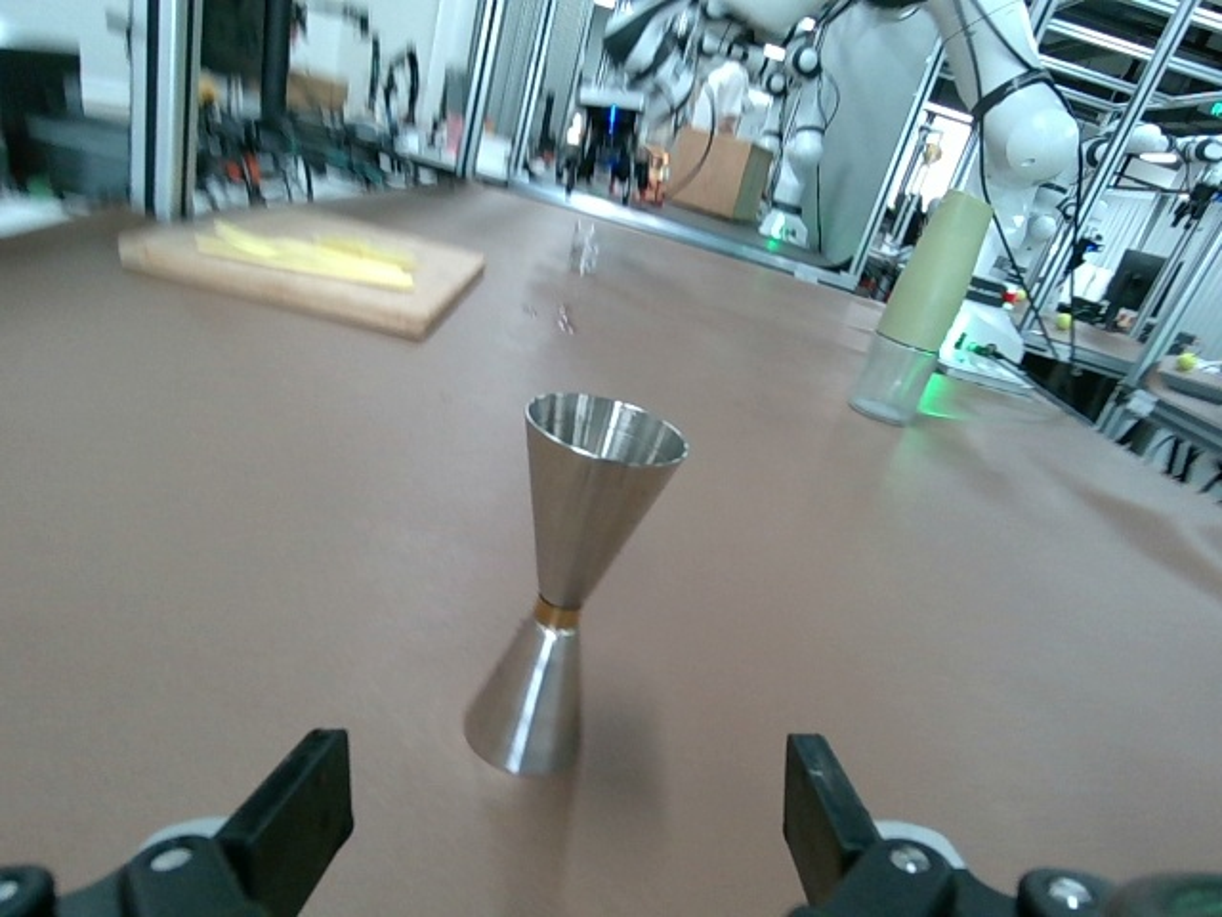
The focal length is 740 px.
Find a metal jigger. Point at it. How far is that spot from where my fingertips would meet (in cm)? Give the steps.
Where the fingertips would meet: at (570, 746), depth ≈ 16.4 cm
Metal jigger: at (516, 707), depth ≈ 24.0 cm
Forward = object depth - fingertip depth = 24.0 - 16.4 = 7.6 cm
Right of the fingertips ≈ -2.2 cm
Down from the fingertips ≈ 1.6 cm
Distance = sqrt(forward^2 + right^2 + down^2) = sqrt(7.6^2 + (-2.2)^2 + 1.6^2) = 8.1 cm
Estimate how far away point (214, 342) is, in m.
0.485
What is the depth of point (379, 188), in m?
1.355
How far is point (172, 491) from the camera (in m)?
0.324
